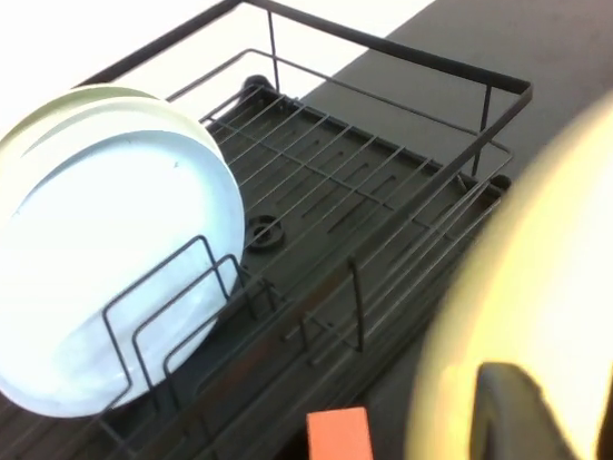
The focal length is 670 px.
Relative to the camera, is the spot at pixel (174, 342) farther off than the spot at pixel (366, 91)? -> No
Relative to the camera, is the spot at pixel (405, 162) farther off than the spot at pixel (505, 385)? -> Yes
Relative to the camera, is the spot at pixel (150, 187) farther off than the spot at pixel (315, 195)? -> No
Is the separation between the spot at pixel (524, 437) and the camera under 4 cm? -> No
what's the real distance the spot at pixel (150, 187) to the spot at pixel (174, 342)
Use cm. -> 11.7 cm
How far is it from the spot at pixel (505, 385) over to the spot at pixel (366, 91)? Use cm. -> 64.5 cm
